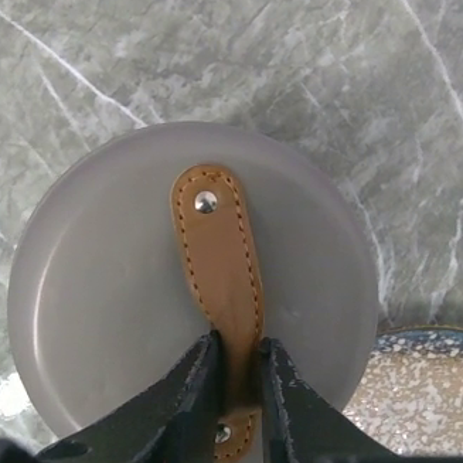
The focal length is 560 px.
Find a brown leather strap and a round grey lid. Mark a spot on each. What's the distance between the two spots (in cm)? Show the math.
Brown leather strap: pixel (213, 228), depth ≈ 14.3 cm
Round grey lid: pixel (102, 313), depth ≈ 14.6 cm
Offset in the image plane ≈ 3.7 cm
Depth offset = 14.6 - 14.3 = 0.3 cm
Straight-line distance = sqrt(offset in the image plane^2 + depth offset^2) = sqrt(3.7^2 + 0.3^2) = 3.7 cm
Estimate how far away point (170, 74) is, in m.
0.307
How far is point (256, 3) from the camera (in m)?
0.307
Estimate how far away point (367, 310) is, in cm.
16.2
